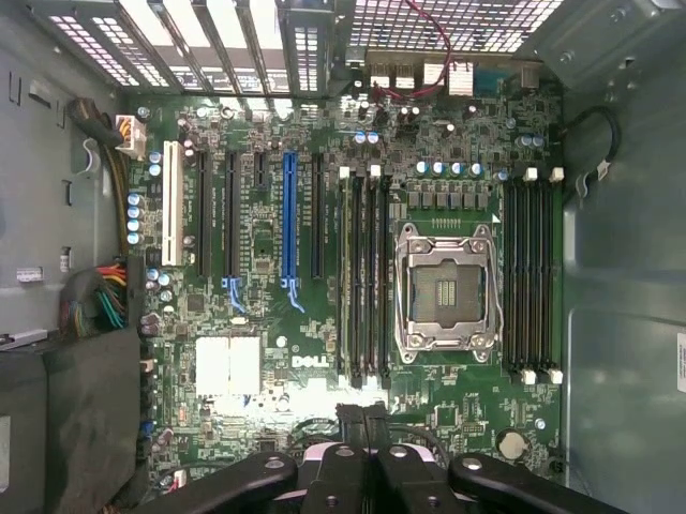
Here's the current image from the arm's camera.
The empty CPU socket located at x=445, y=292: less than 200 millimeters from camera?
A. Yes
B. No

B. No

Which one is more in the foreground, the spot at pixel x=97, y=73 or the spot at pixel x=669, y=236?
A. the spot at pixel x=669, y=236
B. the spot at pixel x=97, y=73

A. the spot at pixel x=669, y=236

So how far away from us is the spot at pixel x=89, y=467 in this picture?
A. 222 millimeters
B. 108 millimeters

A. 222 millimeters

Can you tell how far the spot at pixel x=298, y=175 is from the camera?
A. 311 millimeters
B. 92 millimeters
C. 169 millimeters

A. 311 millimeters

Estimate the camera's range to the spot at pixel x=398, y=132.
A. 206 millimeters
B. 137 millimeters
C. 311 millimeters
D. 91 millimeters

C. 311 millimeters

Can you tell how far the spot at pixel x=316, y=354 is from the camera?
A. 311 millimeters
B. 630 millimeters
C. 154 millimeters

A. 311 millimeters

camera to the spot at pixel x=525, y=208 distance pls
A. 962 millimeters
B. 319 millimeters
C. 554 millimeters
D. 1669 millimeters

B. 319 millimeters

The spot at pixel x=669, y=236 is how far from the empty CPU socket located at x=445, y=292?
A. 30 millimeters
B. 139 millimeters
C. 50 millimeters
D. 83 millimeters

B. 139 millimeters

